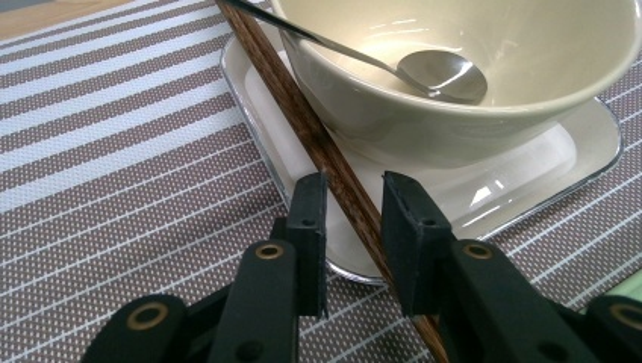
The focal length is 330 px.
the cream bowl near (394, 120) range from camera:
3.7 inches
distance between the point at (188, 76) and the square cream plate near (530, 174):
7.1 inches
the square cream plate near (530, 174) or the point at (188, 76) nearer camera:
the square cream plate near (530, 174)
